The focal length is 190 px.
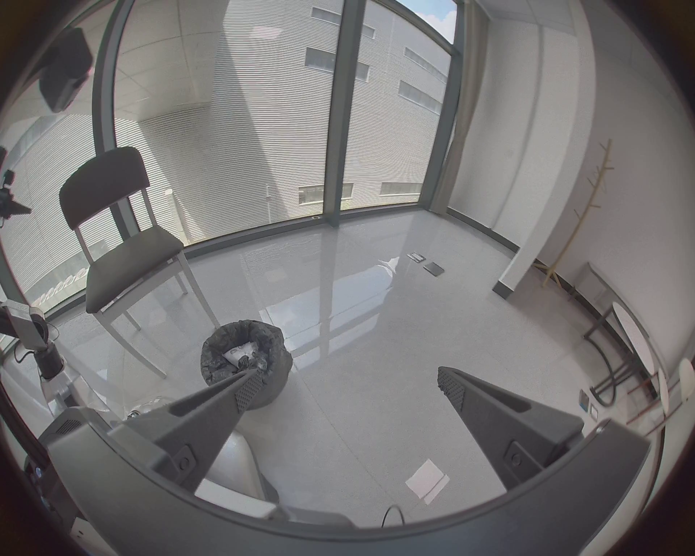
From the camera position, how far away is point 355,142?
128.2 centimetres

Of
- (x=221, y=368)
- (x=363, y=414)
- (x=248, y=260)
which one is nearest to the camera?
(x=221, y=368)

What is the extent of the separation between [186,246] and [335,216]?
1120 millimetres

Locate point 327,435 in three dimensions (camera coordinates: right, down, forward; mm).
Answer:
(-63, 492, 482)

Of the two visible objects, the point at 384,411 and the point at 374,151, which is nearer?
the point at 384,411

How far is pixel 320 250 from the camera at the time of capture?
1.205 metres

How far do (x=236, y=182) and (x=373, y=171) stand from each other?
1.170 meters

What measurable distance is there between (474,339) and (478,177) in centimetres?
197.5

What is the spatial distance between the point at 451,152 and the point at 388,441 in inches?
98.44

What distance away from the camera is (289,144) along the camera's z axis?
1.060 meters

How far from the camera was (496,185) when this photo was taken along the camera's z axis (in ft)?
5.328

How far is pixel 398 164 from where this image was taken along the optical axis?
1.680 meters

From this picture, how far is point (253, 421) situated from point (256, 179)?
51.98 inches

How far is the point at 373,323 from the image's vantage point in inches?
32.73

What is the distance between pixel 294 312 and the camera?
82.3 centimetres

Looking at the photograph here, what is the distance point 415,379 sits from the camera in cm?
64.7

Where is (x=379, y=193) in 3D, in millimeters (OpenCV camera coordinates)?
(321, -876, 1791)

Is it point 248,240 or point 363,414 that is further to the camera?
point 248,240

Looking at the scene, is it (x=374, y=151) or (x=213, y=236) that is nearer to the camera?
(x=213, y=236)

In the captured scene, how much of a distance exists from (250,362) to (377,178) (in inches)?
70.43

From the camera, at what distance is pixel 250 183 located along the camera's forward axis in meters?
1.074

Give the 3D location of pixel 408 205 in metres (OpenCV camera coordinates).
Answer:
(0.708, -0.871, 2.043)

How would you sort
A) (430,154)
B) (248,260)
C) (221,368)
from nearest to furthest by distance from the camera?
(221,368)
(248,260)
(430,154)
